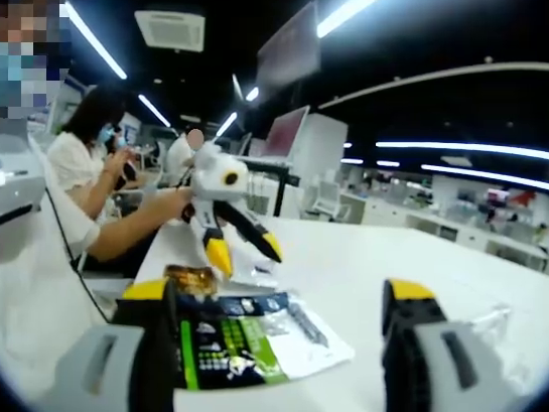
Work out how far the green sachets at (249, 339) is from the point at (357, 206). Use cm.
330 centimetres
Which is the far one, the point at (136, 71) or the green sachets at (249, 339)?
The point at (136, 71)
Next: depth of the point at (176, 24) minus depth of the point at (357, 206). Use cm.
-160 centimetres
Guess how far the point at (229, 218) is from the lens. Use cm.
34 centimetres
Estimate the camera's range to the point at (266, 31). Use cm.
196 centimetres
